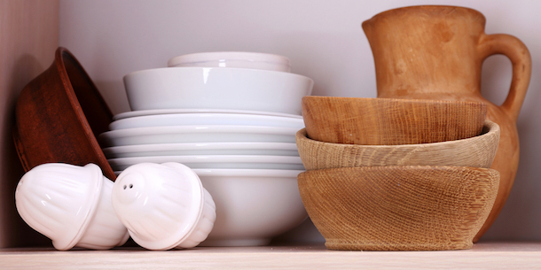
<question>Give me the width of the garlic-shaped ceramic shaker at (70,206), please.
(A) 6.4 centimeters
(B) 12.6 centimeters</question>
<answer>(A) 6.4 centimeters</answer>
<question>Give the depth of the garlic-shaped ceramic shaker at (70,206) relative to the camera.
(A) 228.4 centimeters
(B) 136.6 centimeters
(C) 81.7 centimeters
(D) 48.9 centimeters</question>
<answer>(D) 48.9 centimeters</answer>
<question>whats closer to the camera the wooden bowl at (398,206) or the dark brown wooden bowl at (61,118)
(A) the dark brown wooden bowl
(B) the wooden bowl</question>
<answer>(B) the wooden bowl</answer>
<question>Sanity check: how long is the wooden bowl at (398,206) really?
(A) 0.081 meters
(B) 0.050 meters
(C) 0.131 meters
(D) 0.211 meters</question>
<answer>(C) 0.131 meters</answer>
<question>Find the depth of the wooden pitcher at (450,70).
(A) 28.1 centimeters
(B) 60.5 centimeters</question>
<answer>(B) 60.5 centimeters</answer>
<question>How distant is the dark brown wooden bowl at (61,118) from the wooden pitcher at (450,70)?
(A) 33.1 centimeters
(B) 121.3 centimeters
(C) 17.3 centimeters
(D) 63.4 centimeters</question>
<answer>(A) 33.1 centimeters</answer>
